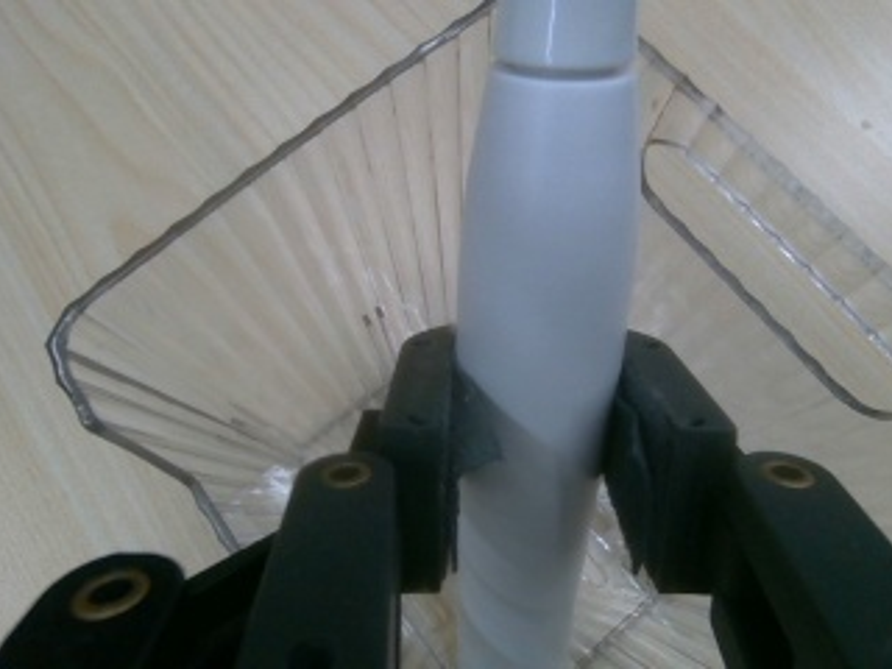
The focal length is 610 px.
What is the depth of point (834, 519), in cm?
6.1
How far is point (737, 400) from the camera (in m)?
0.190
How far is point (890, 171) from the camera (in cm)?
22.0
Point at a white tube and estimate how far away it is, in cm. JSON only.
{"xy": [550, 232], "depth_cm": 7.6}
